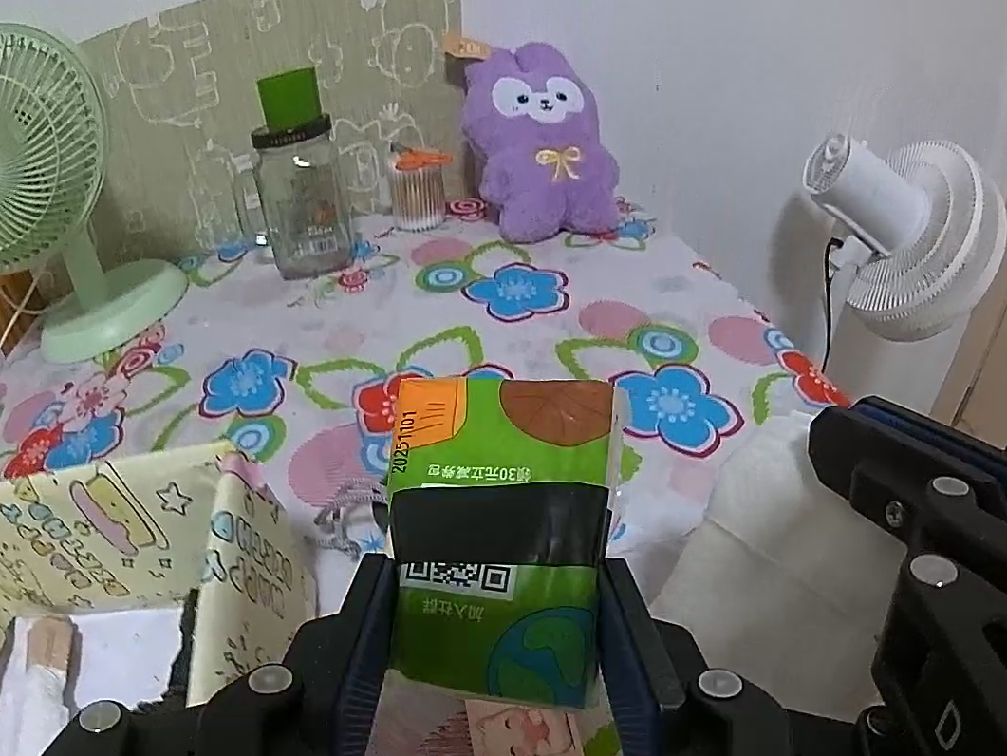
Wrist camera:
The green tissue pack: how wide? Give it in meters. approximately 0.045 m
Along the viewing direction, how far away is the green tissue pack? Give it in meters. approximately 0.122 m
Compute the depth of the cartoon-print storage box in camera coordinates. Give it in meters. approximately 0.203 m
